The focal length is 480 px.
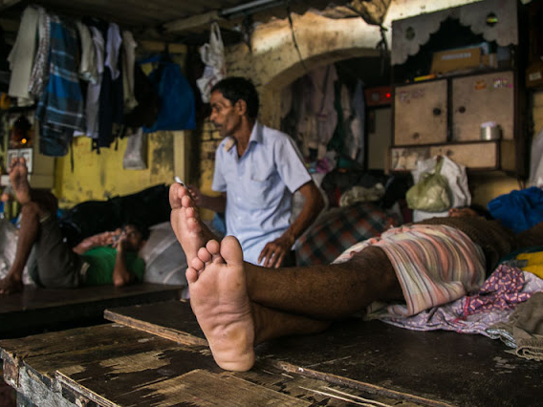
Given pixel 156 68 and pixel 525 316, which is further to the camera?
pixel 156 68

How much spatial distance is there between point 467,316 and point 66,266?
2543 mm

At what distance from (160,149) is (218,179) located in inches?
113

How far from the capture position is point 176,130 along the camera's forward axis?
5.09 m

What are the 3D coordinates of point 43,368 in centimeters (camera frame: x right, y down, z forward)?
(-61, 44, 128)

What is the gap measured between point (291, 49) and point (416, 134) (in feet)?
5.14

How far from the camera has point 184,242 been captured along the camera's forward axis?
1320mm

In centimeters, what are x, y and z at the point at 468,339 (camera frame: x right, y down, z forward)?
(64, 44, 158)

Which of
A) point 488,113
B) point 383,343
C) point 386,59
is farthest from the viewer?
point 386,59

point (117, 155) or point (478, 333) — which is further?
point (117, 155)

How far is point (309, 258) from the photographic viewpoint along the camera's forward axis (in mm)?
3876

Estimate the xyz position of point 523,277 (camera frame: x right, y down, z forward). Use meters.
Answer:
(1.01, 0.30, 1.95)

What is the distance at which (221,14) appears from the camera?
4.10 metres

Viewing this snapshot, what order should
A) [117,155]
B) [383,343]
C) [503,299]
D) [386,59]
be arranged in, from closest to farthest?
[383,343]
[503,299]
[386,59]
[117,155]

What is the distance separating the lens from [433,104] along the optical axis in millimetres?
3974

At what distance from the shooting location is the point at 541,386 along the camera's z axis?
115 centimetres

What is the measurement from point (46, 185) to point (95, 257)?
4932mm

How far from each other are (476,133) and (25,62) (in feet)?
11.6

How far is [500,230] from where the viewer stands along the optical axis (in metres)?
2.67

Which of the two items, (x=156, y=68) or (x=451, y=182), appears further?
(x=156, y=68)

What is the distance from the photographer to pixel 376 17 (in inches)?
155

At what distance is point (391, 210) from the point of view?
14.1 feet

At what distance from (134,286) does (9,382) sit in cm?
202
